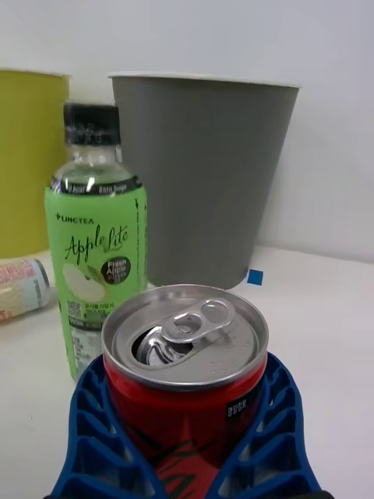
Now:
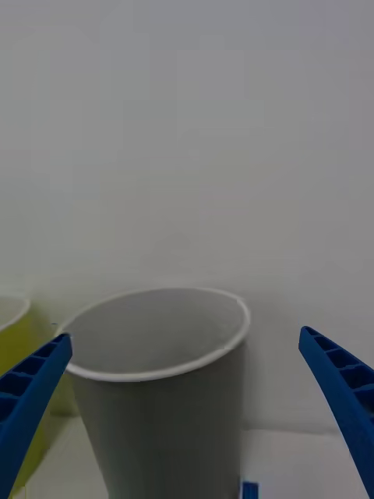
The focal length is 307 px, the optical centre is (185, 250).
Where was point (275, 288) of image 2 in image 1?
[322, 106]
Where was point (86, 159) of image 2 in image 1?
out of view
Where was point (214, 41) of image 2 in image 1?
out of view
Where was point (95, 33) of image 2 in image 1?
out of view
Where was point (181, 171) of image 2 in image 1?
out of view
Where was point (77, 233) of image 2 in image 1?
[129, 15]
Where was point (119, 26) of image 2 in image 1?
out of view
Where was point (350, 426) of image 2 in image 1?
on the gripper
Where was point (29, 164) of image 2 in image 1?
out of view
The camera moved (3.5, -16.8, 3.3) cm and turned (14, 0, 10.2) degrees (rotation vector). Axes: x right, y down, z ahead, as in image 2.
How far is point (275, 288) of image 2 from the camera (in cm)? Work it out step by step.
Same point in image 1: (322, 106)
Lens distortion: small
Corrected for the turn = (322, 106) rotated by (-14, 0, -10.2) degrees = (291, 170)
Parallax in y = 170 − 288 = -118 px
Pixels from centre = 170 − 250 = -80 px
Depth = (focal length × move down − pixels from centre × move ahead) ÷ parallax = (307 × (-16.8) − (-80) × 3.3) ÷ (-118) = (-5157.6 − (-264)) ÷ (-118) = -4893.6 ÷ (-118) = 41.5 cm
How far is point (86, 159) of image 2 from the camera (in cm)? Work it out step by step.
Same point in image 1: out of view, so can't triangulate
Depth by eye ≈ 41.1 cm
